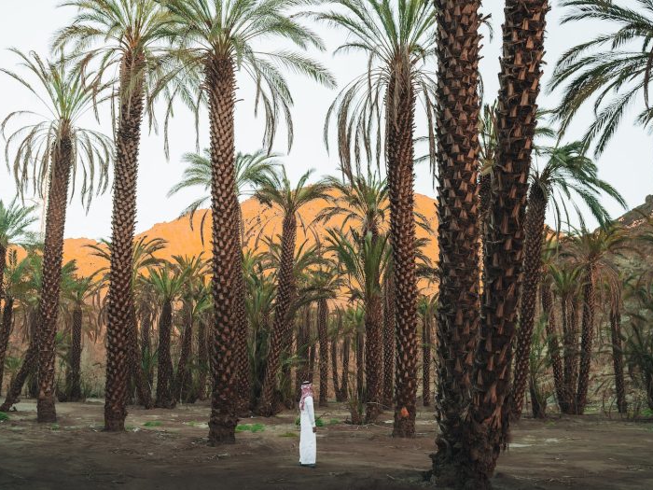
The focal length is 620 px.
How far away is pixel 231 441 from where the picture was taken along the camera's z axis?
16310mm

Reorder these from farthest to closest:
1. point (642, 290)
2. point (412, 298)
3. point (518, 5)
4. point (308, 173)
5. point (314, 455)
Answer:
point (308, 173) → point (642, 290) → point (412, 298) → point (314, 455) → point (518, 5)

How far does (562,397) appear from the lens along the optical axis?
93.6 ft

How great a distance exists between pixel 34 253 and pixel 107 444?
1895 cm

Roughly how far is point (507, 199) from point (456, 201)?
138 cm

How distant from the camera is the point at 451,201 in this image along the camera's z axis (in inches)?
393

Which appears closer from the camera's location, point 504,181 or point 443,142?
point 504,181

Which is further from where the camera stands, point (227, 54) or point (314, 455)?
point (227, 54)

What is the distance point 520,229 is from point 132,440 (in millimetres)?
13148

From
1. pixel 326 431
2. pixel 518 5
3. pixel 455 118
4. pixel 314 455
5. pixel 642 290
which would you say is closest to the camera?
pixel 518 5

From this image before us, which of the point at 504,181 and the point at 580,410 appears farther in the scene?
the point at 580,410

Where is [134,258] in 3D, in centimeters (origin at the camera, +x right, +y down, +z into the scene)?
(-957, 65, 3077)

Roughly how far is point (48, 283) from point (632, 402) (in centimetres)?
3122

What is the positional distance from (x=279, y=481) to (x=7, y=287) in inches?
958

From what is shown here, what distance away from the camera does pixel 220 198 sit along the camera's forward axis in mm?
17048

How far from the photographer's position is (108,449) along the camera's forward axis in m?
15.3

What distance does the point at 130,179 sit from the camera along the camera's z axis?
1902 cm

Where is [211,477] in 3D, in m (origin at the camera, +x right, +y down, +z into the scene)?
(-2.05, 4.13, 11.00)

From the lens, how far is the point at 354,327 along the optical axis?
37.8m

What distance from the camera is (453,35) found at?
10377mm

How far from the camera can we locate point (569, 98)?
60.0 ft

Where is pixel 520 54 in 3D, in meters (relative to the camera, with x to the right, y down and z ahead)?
(2.64, -2.60, 8.57)

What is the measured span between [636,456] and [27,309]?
34540 millimetres
